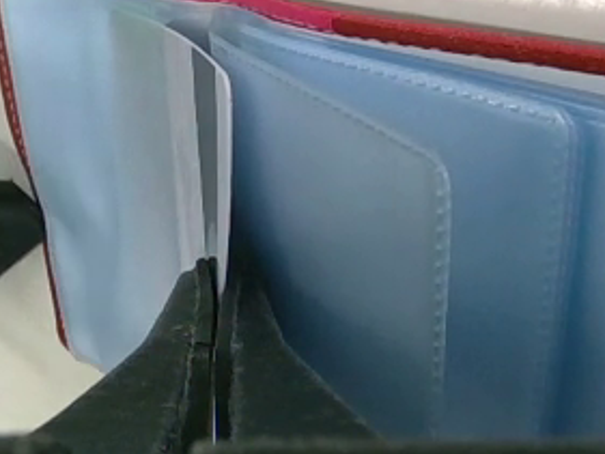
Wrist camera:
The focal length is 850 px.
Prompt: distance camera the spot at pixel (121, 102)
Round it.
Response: ~6 inches.

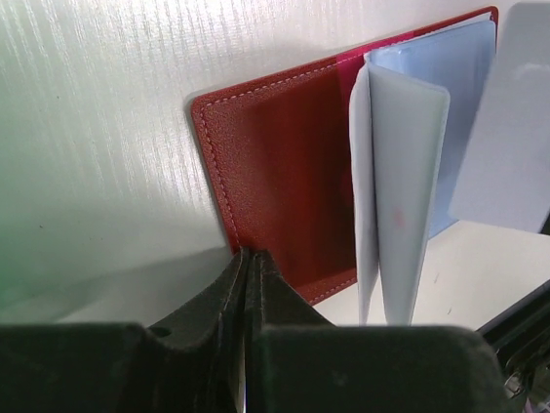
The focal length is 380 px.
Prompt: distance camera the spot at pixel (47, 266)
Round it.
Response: ~5 inches.

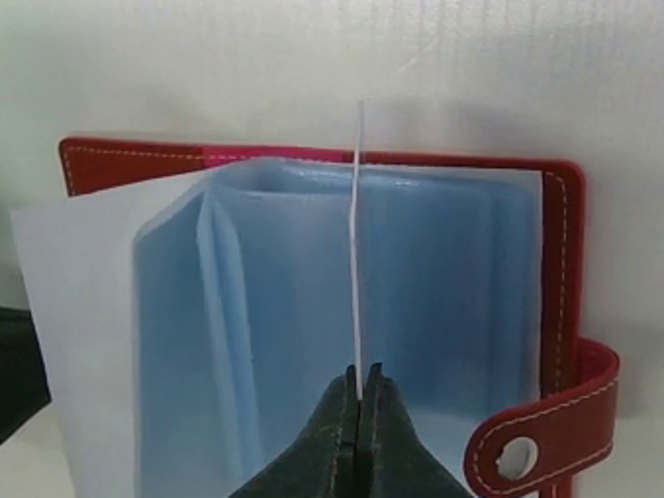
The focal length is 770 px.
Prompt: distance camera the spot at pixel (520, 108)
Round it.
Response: ~7 inches.

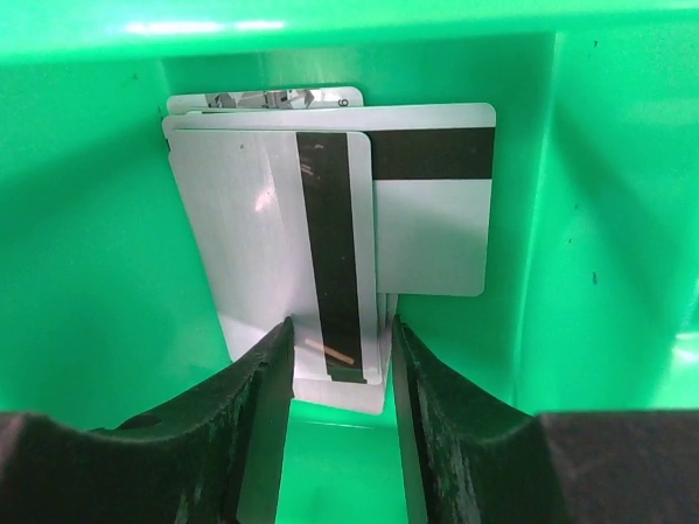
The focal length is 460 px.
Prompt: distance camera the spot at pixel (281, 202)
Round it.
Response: ~5 inches.

